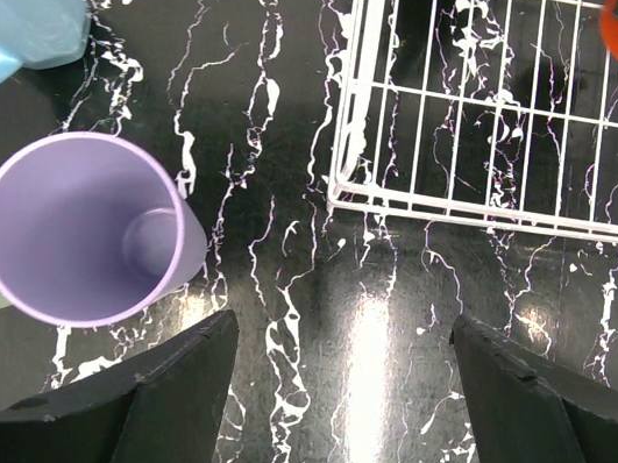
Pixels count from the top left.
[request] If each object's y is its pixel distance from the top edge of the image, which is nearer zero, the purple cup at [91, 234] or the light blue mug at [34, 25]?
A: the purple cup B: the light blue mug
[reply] B
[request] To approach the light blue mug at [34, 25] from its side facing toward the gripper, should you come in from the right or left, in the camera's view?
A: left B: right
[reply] B
